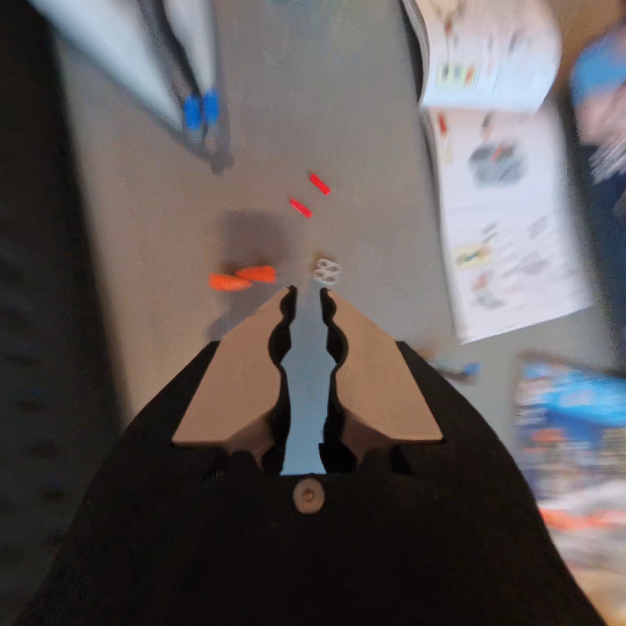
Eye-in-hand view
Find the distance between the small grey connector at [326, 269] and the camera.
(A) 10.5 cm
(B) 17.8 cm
B
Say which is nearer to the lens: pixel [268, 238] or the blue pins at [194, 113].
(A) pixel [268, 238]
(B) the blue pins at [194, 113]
B
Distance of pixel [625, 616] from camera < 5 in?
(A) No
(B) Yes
A
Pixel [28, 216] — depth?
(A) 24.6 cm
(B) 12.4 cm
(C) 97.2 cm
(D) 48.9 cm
B
